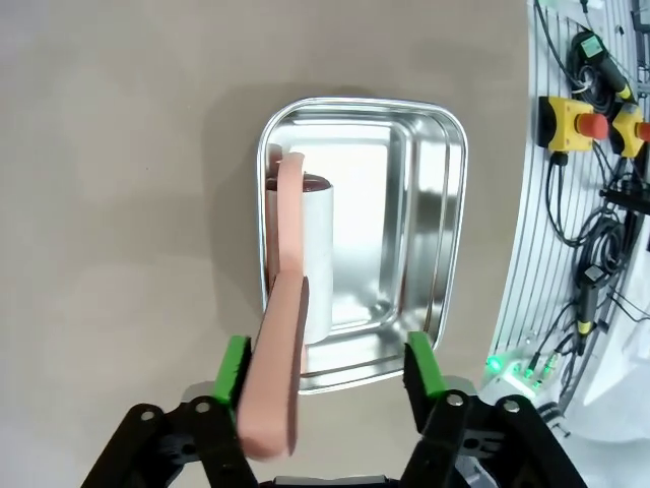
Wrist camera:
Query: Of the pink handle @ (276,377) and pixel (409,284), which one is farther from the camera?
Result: pixel (409,284)
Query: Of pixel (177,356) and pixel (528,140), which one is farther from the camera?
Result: pixel (528,140)
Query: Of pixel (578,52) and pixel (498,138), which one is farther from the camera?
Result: pixel (578,52)
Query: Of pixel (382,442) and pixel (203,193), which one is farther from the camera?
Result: pixel (382,442)
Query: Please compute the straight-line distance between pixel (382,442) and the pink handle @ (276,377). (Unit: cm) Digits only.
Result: 31.7
